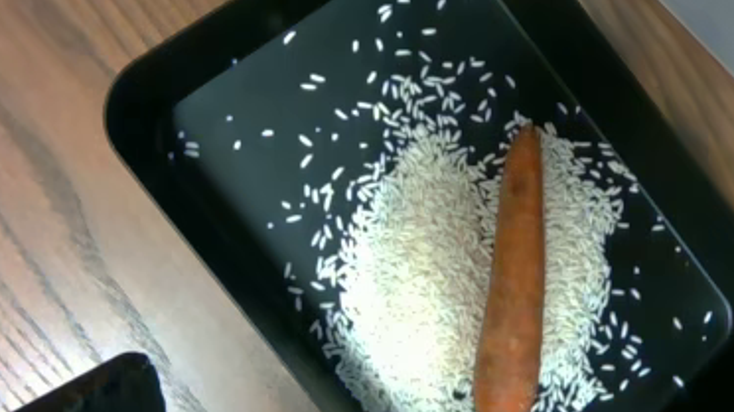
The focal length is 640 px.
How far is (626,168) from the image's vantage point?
29.9 cm

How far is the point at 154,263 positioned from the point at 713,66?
286 millimetres

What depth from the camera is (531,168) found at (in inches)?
11.04

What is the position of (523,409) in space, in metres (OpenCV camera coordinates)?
(0.065, 0.083, 0.263)

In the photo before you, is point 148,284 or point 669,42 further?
point 669,42

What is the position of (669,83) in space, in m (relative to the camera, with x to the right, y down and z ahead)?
(0.156, -0.063, 0.308)

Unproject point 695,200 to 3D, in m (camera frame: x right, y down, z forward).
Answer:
(0.153, -0.002, 0.281)

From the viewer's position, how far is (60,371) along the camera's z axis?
0.278 meters

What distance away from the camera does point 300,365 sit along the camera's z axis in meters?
0.276

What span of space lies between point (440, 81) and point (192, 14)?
113mm

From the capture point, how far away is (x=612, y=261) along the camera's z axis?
297mm

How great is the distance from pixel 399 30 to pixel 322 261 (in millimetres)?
110

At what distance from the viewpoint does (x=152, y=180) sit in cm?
26.9

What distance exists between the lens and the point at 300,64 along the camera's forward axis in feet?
0.946

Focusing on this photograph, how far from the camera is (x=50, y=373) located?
0.278 meters

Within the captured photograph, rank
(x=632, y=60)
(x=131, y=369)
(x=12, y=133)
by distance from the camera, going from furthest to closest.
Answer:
(x=632, y=60)
(x=12, y=133)
(x=131, y=369)

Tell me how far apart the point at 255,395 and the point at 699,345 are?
8.23 inches

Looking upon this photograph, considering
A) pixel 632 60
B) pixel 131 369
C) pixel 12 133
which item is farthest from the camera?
pixel 632 60

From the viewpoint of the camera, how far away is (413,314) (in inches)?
11.26

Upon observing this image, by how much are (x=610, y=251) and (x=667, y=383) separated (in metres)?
0.070

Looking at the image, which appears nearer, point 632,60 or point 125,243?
point 125,243

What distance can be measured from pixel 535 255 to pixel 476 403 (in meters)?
0.067
